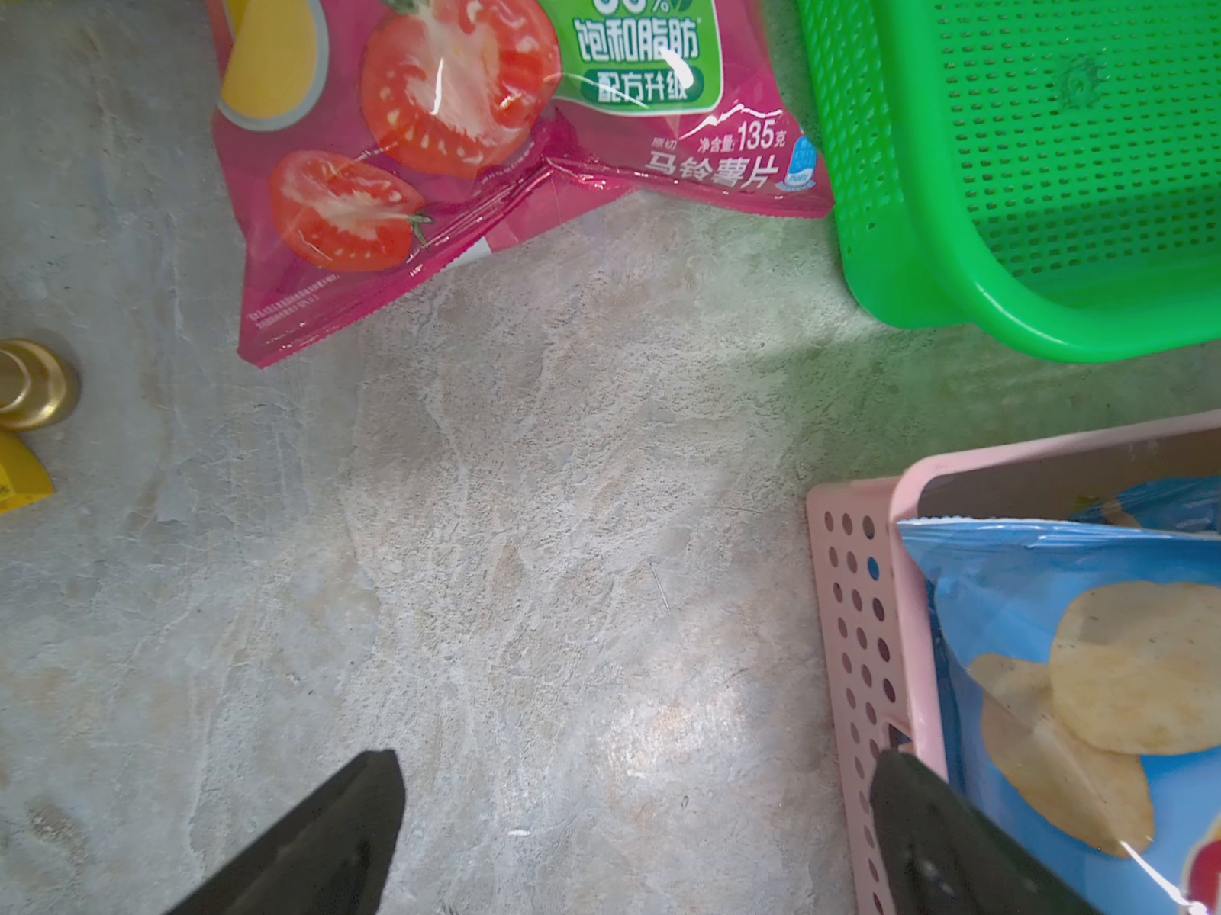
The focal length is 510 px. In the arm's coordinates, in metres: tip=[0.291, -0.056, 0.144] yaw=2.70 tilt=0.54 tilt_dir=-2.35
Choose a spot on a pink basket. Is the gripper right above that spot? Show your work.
Pink basket: at (896, 678)
Where the gripper would land: (582, 610)
Error right in the picture ≈ 0.103 m
Error up in the picture ≈ -0.012 m
Picture right, in the arm's axes = (cos(yaw), sin(yaw)) = (cos(2.70), sin(2.70)) = (-0.904, 0.427)
Picture up, in the arm's axes = (-sin(yaw), cos(yaw)) = (-0.427, -0.904)
Move = error right × picture right + error up × picture up = 0.103 × (-0.904, 0.427) + (-0.012) × (-0.427, -0.904) = (-0.088, 0.055) m
Goal = tip + move = (0.291, -0.056) + (-0.088, 0.055) = (0.203, -0.001) m
Distance to move = √((-0.088)² + 0.055²) = 0.104 m
Lined up (within 0.02 m)? 0.104 ≥ 0.02, so no
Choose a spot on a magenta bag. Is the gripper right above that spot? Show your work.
Magenta bag: at (423, 131)
Where the gripper would land: (582, 610)
Error right in the picture ≈ -0.051 m
Error up in the picture ≈ 0.140 m
Picture right, in the arm's axes = (cos(yaw), sin(yaw)) = (cos(2.70), sin(2.70)) = (-0.904, 0.427)
Picture up, in the arm's axes = (-sin(yaw), cos(yaw)) = (-0.427, -0.904)
Move = error right × picture right + error up × picture up = -0.051 × (-0.904, 0.427) + 0.140 × (-0.427, -0.904) = (-0.014, -0.148) m
Goal = tip + move = (0.291, -0.056) + (-0.014, -0.148) = (0.277, -0.204) m
Distance to move = √((-0.014)² + (-0.148)²) = 0.149 m
Lined up (within 0.02 m)? 0.149 ≥ 0.02, so no
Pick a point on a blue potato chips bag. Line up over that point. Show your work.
Blue potato chips bag: at (1180, 665)
Where the gripper would land: (582, 610)
Error right in the picture ≈ 0.144 m
Error up in the picture ≈ 0.006 m, ignoring height (the point only appears below the landing spot because of the viewpoint)
Picture right, in the arm's axes = (cos(yaw), sin(yaw)) = (cos(2.70), sin(2.70)) = (-0.904, 0.427)
Picture up, in the arm's axes = (-sin(yaw), cos(yaw)) = (-0.427, -0.904)
Move = error right × picture right + error up × picture up = 0.144 × (-0.904, 0.427) + 0.006 × (-0.427, -0.904) = (-0.133, 0.056) m
Goal = tip + move = (0.291, -0.056) + (-0.133, 0.056) = (0.158, 0.000) m
Distance to move = √((-0.133)² + 0.056²) = 0.144 m
Lined up before the move (within 0.02 m)? 0.144 ≥ 0.02, so no
